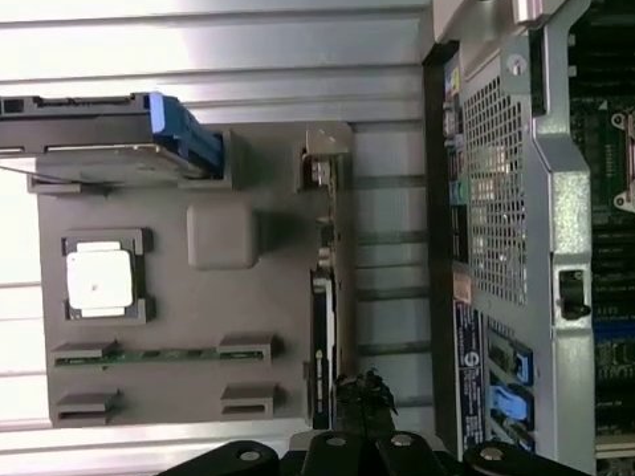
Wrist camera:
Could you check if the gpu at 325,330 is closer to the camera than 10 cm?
No
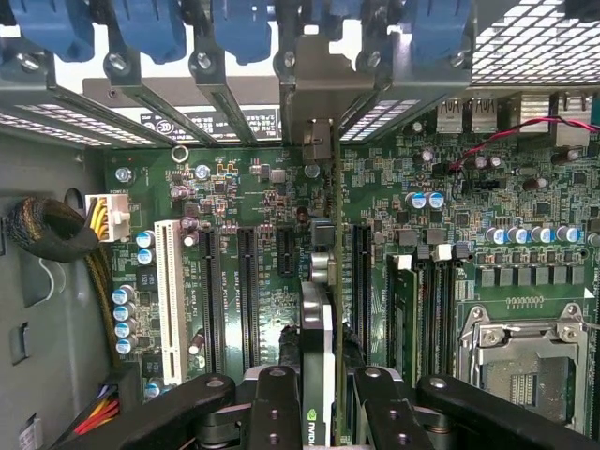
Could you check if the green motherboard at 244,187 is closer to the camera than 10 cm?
No
